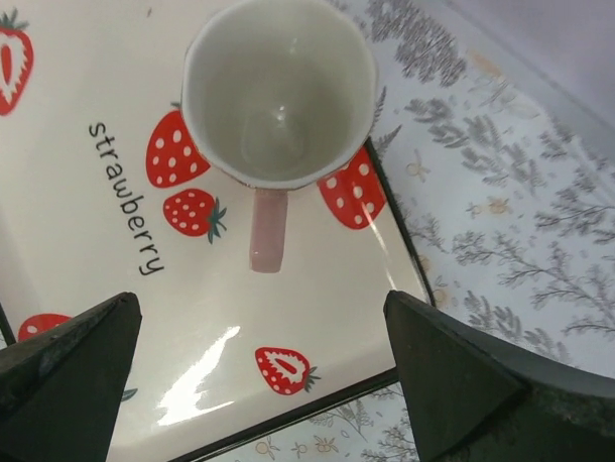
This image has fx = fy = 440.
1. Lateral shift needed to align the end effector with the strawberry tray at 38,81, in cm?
The left-right offset of the strawberry tray at 38,81 with respect to the end effector is 15.1 cm left.
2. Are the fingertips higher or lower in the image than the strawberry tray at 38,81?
In the image, the fingertips appear lower than the strawberry tray at 38,81.
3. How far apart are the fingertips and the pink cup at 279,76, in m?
The pink cup at 279,76 is located 0.113 m from the end effector's fingertips.
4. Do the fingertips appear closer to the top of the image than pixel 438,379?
Yes.
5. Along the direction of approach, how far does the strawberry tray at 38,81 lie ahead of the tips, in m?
Measured along the approach axis, the fingertips are short of the strawberry tray at 38,81 by 0.190 m.
